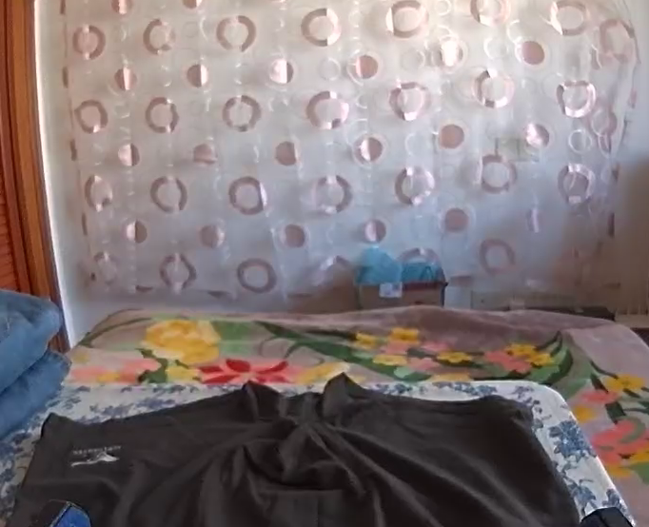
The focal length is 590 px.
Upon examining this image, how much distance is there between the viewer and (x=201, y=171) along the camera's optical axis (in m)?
2.263

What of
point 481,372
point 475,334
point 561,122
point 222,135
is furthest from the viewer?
point 222,135

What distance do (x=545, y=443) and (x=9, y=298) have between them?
21.13 inches

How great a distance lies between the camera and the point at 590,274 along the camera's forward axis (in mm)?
2141

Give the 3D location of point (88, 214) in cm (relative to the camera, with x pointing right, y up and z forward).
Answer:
(-100.0, 22.7, 235.5)

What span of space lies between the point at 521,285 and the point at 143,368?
1.489 metres

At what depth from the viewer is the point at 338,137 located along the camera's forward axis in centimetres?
218.4

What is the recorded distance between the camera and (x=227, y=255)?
7.617 ft

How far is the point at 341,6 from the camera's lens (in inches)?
81.56

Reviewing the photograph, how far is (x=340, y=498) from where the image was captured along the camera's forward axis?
37.7 centimetres

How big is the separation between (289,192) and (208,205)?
328mm

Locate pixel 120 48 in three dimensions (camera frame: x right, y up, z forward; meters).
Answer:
(-0.824, 0.898, 2.190)

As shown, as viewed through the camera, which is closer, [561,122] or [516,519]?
[516,519]

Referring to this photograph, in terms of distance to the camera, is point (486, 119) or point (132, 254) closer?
point (486, 119)

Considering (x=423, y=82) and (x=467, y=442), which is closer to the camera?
(x=467, y=442)

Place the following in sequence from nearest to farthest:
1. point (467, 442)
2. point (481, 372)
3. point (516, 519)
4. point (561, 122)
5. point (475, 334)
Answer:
point (516, 519)
point (467, 442)
point (481, 372)
point (475, 334)
point (561, 122)

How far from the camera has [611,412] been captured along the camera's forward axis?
100.0cm

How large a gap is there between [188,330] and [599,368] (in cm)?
101.3

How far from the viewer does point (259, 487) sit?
0.393m

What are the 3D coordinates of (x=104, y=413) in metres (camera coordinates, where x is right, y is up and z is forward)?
(-0.218, -0.143, 0.537)

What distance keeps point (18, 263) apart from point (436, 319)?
1.103 meters

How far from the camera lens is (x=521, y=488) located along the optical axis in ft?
1.217

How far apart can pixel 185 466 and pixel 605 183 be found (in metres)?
2.069
